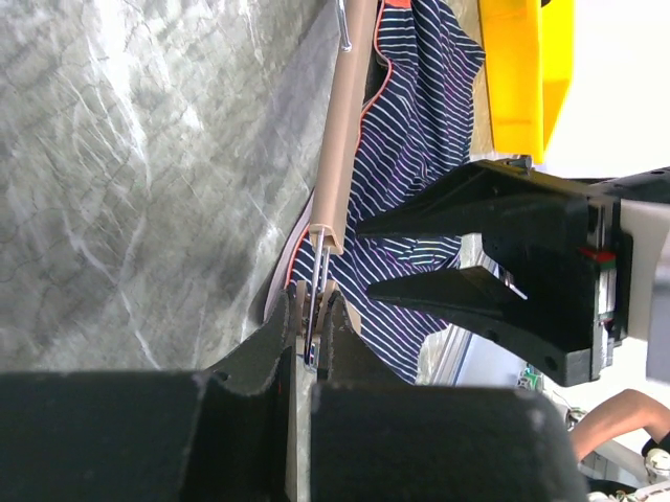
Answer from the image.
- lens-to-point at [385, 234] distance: 225 millimetres
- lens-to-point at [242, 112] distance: 201 millimetres
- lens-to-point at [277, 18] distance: 212 millimetres
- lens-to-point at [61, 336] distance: 147 millimetres
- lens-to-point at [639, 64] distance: 695 millimetres
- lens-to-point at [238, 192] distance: 205 millimetres
